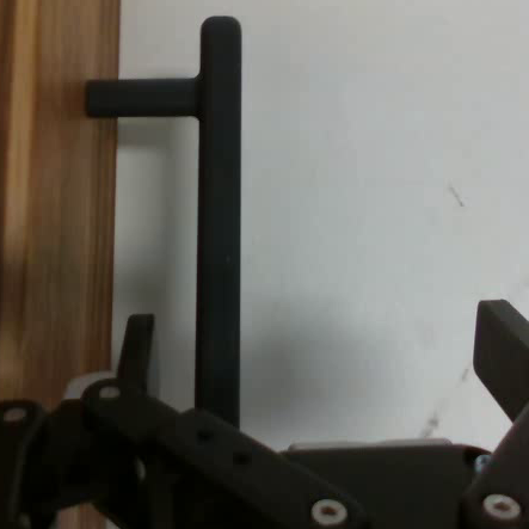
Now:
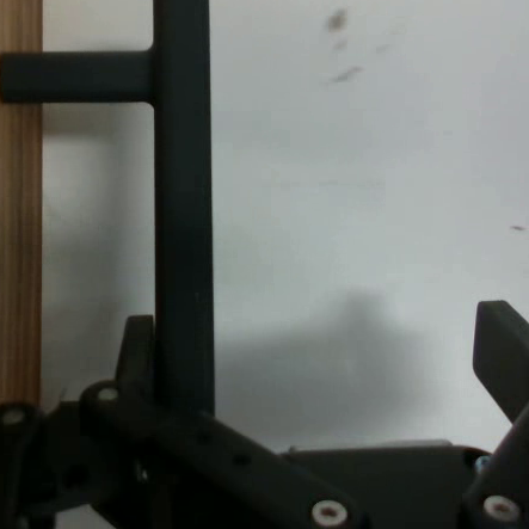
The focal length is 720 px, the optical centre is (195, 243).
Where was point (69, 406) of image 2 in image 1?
on the gripper
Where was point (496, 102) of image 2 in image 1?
out of view
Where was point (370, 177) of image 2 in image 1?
out of view
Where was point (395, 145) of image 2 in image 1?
out of view
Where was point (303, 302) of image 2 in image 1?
out of view
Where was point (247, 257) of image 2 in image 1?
out of view
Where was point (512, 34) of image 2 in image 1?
out of view
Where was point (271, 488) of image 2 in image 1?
on the gripper
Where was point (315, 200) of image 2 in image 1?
out of view
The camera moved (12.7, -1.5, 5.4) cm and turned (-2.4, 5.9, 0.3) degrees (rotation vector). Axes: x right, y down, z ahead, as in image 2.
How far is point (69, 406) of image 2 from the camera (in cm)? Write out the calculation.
Match in image 1: it moves with the camera, so can't triangulate
Depth by eye ≈ 14.4 cm
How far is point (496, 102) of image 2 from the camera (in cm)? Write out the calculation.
Match in image 1: out of view, so can't triangulate
Depth by eye ≈ 24.3 cm
